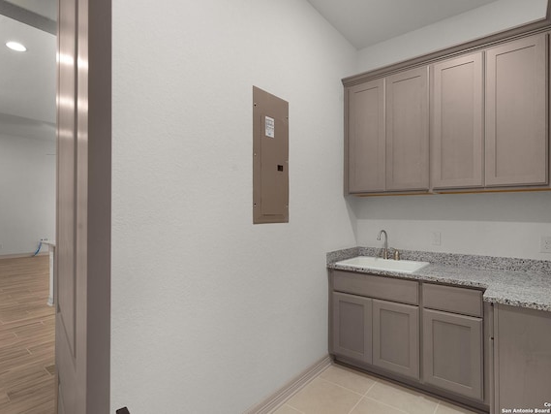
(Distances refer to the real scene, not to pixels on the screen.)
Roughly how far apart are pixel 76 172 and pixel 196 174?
3.19 ft

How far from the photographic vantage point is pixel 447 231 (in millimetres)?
2692

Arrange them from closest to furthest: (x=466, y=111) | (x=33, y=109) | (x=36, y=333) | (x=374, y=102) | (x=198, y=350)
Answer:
(x=198, y=350) < (x=466, y=111) < (x=374, y=102) < (x=36, y=333) < (x=33, y=109)

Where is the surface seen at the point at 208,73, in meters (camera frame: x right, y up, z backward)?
(-0.37, 0.74, -1.68)

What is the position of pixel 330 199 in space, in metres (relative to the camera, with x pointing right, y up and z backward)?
(0.50, 0.07, -2.76)

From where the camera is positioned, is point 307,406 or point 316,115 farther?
point 316,115

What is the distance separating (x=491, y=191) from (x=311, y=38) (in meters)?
1.84

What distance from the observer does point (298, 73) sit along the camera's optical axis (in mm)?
2375

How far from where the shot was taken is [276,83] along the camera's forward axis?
2.16 metres

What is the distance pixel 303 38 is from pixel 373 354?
8.47 ft

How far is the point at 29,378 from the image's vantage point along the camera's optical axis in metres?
2.47

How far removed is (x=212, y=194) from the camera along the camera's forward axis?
5.56 ft

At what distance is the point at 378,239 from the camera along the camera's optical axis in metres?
3.07

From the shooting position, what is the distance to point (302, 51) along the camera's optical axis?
7.89ft

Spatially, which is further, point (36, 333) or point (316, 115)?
point (36, 333)

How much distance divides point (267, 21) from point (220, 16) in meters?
0.45

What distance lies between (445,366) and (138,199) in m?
2.26

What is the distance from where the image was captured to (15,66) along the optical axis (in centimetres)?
387

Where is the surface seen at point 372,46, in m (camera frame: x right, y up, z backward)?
(1.00, 1.66, -3.14)

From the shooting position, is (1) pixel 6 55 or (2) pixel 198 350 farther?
(1) pixel 6 55

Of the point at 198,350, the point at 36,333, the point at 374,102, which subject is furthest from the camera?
the point at 36,333

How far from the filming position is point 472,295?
203 cm

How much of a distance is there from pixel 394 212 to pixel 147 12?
2.55 meters
